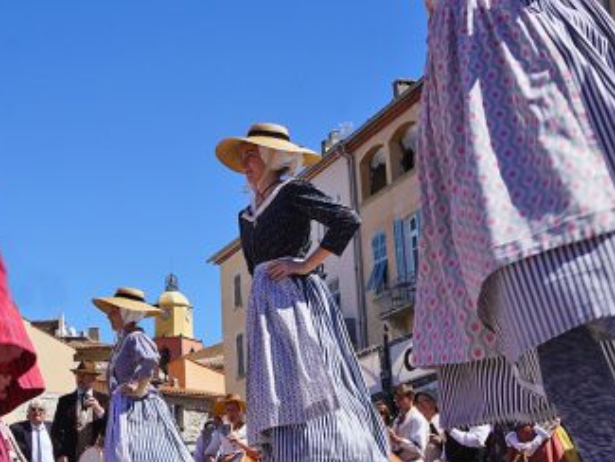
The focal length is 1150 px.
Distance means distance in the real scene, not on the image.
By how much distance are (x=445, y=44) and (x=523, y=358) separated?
0.79 m

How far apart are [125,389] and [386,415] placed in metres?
5.84

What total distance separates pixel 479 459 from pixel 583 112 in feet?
28.1

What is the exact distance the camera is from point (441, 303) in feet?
9.16

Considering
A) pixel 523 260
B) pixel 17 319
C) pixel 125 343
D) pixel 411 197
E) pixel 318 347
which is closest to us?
pixel 523 260

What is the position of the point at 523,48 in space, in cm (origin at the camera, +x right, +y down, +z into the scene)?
(49, -41, 264)

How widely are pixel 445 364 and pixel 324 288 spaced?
112 inches

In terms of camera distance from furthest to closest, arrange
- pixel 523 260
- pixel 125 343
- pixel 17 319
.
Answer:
pixel 125 343, pixel 17 319, pixel 523 260

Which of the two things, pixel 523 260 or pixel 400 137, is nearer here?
pixel 523 260

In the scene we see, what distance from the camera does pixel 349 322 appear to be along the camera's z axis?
37415mm

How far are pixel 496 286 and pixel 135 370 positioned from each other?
5713mm

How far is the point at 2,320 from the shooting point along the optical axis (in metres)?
3.26

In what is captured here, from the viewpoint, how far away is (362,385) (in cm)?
556

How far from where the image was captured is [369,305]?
3636 cm

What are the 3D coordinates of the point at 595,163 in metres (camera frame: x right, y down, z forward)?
(0.61, -0.14, 2.47)

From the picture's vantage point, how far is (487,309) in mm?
2572

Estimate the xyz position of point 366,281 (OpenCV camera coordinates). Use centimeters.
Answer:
(187, 160, 3694)

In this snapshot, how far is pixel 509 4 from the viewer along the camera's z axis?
2.72 m

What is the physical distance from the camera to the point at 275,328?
5460 mm

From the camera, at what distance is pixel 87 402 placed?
1211 centimetres

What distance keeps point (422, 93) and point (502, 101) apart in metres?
0.35

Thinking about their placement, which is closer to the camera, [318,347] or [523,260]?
[523,260]

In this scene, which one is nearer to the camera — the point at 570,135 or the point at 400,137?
the point at 570,135
